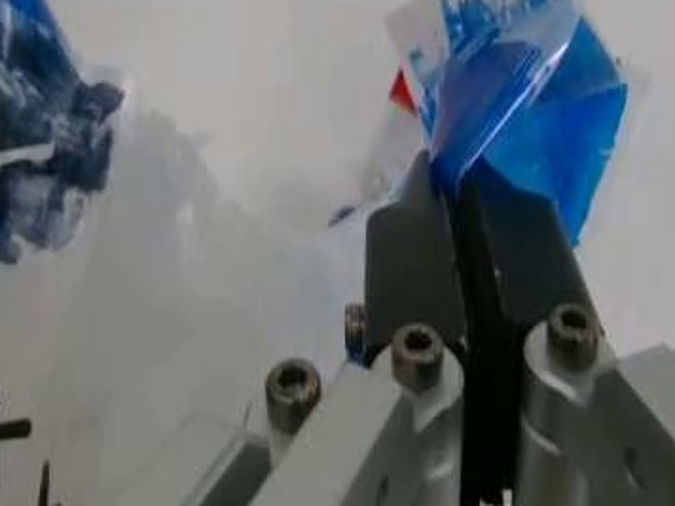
Please estimate how far the surface at column 313, row 258 lies from the surface at column 315, row 67. In cm, please. Measured point to point, the surface at column 313, row 258 and the surface at column 315, row 67 are 10.1 cm apart.
Length of the straight line joining the surface at column 351, row 127 and the surface at column 215, row 158 (cm)? The distance separating the surface at column 351, row 127 and the surface at column 215, row 158 is roughly 10.8 cm.
Could you tell me how far apart the surface at column 353, row 36 and the surface at column 321, row 82 really are (cm)? The 3D distance between the surface at column 353, row 36 and the surface at column 321, row 82 comes to 3.3 cm.
I need to know if the surface at column 351, row 127 is closer than 80 cm to the camera. True or false? True.
